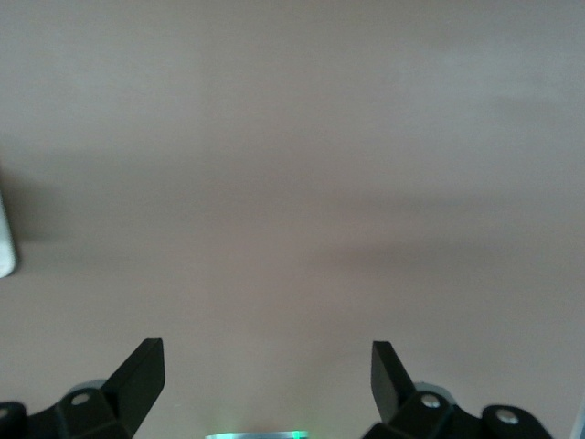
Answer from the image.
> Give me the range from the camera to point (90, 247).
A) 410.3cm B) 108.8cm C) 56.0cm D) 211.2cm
C) 56.0cm
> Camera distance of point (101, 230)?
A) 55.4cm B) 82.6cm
A) 55.4cm
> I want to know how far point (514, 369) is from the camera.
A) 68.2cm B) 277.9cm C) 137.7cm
A) 68.2cm
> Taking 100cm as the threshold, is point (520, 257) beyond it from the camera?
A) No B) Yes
A) No
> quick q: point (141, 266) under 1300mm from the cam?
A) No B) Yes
B) Yes
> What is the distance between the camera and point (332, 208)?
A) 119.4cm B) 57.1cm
B) 57.1cm
